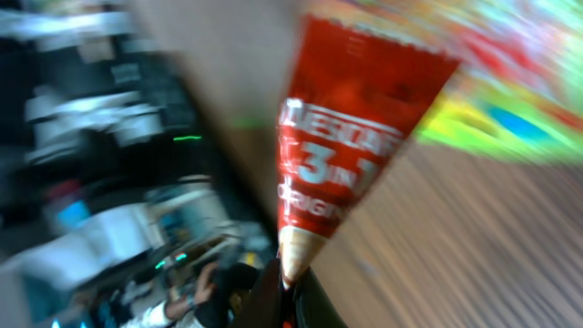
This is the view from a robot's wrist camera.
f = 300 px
From the lens, the surface at (425, 302) is about 0.19 m away.
From where the picture was taken, the surface at (399, 186) is about 0.18 m away.
Seen from the camera, the surface at (537, 227) lies at a depth of 0.12 m.
